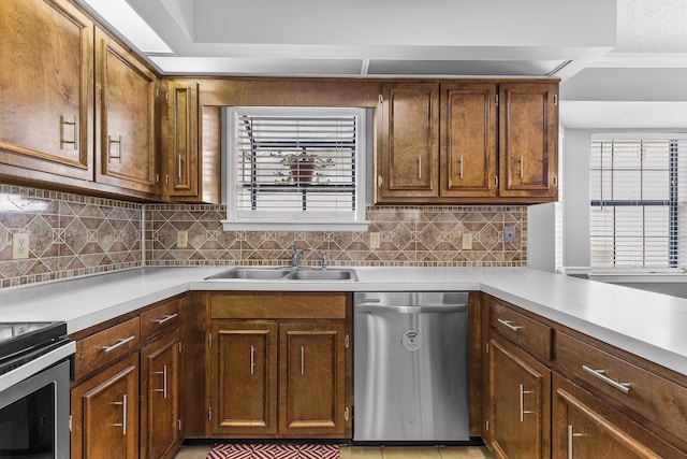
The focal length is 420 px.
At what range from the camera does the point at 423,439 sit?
2195 mm

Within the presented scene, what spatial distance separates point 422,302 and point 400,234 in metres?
0.77

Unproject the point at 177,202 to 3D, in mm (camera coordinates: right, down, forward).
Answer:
(-1038, -168, 2605)

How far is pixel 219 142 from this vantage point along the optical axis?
9.13 ft

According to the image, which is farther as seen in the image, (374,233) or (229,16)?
(374,233)

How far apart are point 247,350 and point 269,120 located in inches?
62.2

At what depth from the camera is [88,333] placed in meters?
1.32

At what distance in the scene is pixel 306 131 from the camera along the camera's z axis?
293cm

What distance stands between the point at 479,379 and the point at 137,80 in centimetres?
241

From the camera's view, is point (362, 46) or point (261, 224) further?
point (261, 224)

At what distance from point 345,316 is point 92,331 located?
46.5 inches

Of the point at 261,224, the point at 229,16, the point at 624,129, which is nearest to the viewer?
the point at 229,16

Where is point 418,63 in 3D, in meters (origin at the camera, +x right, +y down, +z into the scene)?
(0.42, -0.93, 2.34)

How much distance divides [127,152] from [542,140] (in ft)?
7.69

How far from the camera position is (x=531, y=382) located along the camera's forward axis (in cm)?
160

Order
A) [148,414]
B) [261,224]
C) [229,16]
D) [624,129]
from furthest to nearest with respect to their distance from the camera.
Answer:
[624,129], [261,224], [229,16], [148,414]

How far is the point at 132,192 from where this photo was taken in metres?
2.18

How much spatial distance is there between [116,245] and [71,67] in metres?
1.20

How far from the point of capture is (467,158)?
253 centimetres

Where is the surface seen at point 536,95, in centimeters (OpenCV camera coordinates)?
(117, -81, 253)

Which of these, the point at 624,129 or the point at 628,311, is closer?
the point at 628,311

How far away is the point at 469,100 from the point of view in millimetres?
2520

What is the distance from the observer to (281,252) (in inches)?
112
